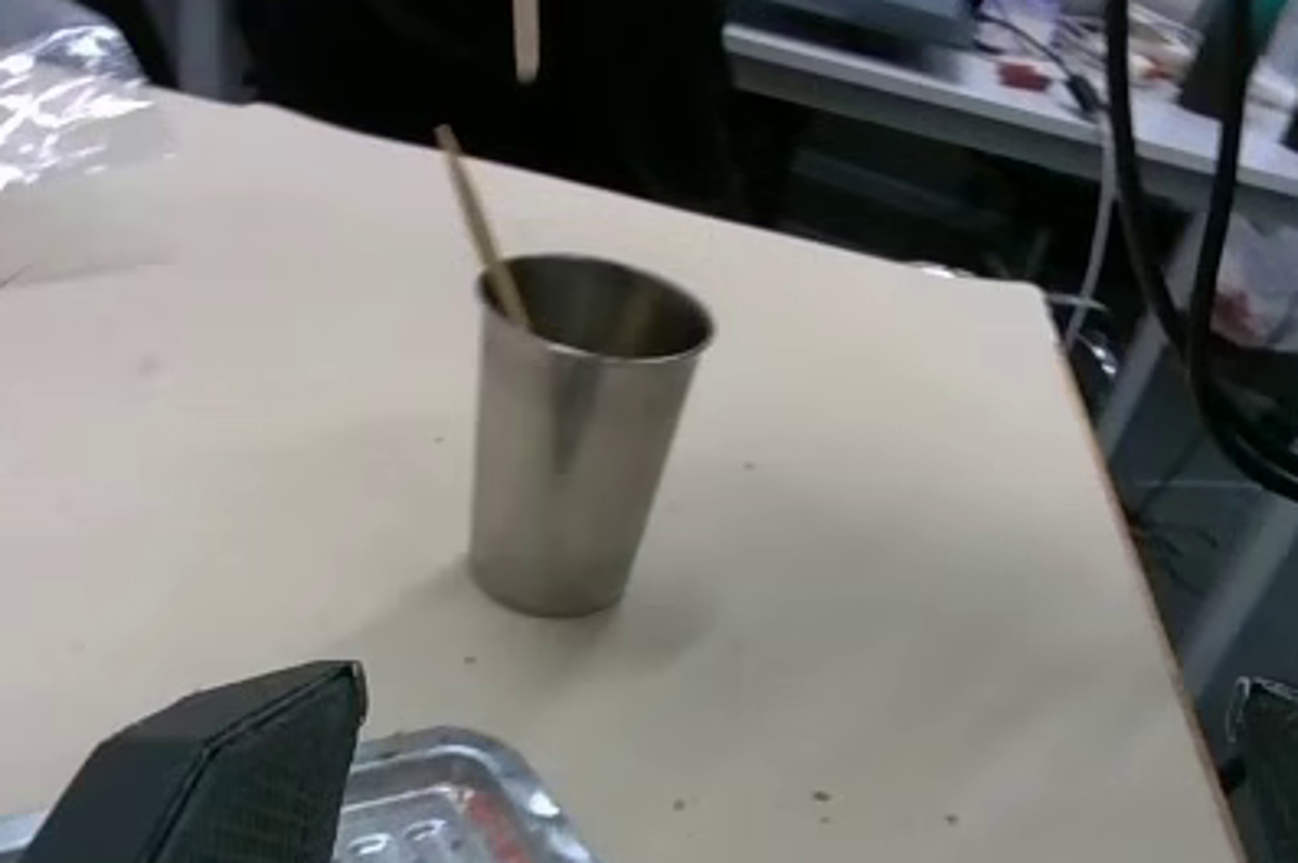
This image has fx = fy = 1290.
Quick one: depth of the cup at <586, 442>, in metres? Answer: 0.337m from the camera.
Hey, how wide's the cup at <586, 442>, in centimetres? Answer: Roughly 5.2cm.
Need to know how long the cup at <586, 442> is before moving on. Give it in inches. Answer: I'd say 4.0in.
